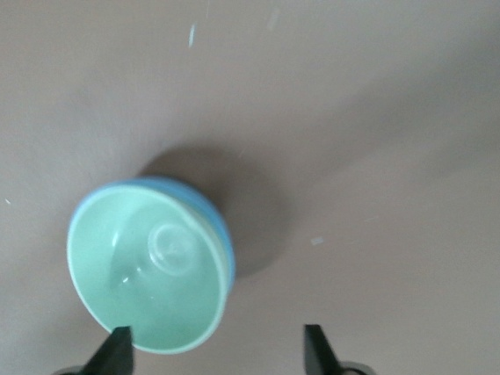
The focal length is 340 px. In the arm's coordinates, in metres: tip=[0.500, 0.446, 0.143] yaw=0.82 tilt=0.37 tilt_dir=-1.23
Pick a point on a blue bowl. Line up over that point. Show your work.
Blue bowl: pixel (222, 236)
Where the gripper would land: (256, 210)
Gap right in the image ≈ -0.021 m
Gap up in the image ≈ -0.003 m
Image right, in the arm's axes = (cos(yaw), sin(yaw)) = (cos(0.82), sin(0.82)) = (0.682, 0.731)
Image up, in the arm's axes = (-sin(yaw), cos(yaw)) = (-0.731, 0.682)
Move = gap right × image right + gap up × image up = -0.021 × (0.682, 0.731) + (-0.003) × (-0.731, 0.682) = (-0.012, -0.017) m
Target = tip + move = (0.500, 0.446) + (-0.012, -0.017) = (0.488, 0.429) m
Length of the move = √((-0.012)² + (-0.017)²) = 0.021 m
Lined up already (within 0.02 m)? 0.021 ≥ 0.02, so no
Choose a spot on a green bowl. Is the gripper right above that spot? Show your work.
Green bowl: pixel (147, 273)
Where the gripper would land: (256, 210)
Gap right in the image ≈ -0.085 m
Gap up in the image ≈ -0.042 m
Image right, in the arm's axes = (cos(yaw), sin(yaw)) = (cos(0.82), sin(0.82)) = (0.682, 0.731)
Image up, in the arm's axes = (-sin(yaw), cos(yaw)) = (-0.731, 0.682)
Move = gap right × image right + gap up × image up = -0.085 × (0.682, 0.731) + (-0.042) × (-0.731, 0.682) = (-0.027, -0.091) m
Target = tip + move = (0.500, 0.446) + (-0.027, -0.091) = (0.473, 0.355) m
Length of the move = √((-0.027)² + (-0.091)²) = 0.095 m
Lined up (within 0.02 m)? 0.095 ≥ 0.02, so no
